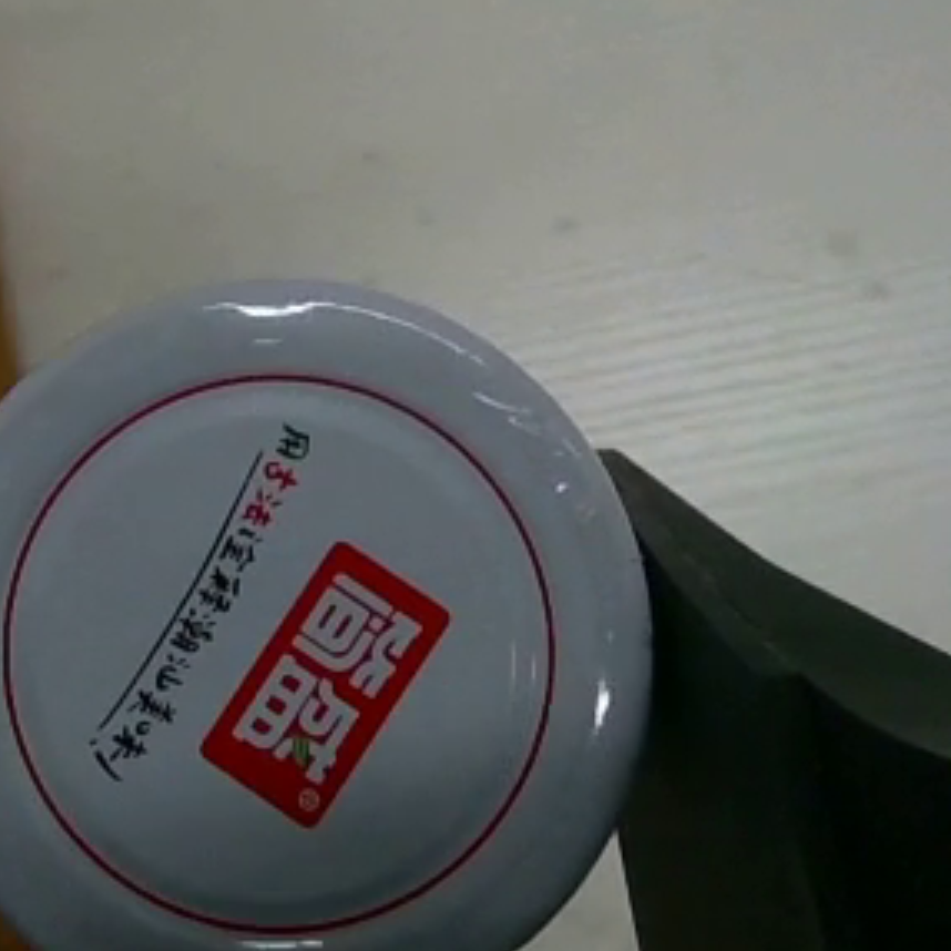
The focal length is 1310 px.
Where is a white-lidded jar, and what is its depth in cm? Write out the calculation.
Position in the image: (280, 653)
Endpoints: (14, 394), (543, 923)
Size in the image = √((543 - 14)² + (923 - 394)²) = 748 px
Real size ≈ 5.7 cm
Distance = focal length × real size / size in the image = 1310 × 5.7 / 748 = 10.0 cm
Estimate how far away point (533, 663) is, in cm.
9.8
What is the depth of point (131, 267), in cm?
30.0
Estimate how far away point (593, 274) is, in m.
0.29
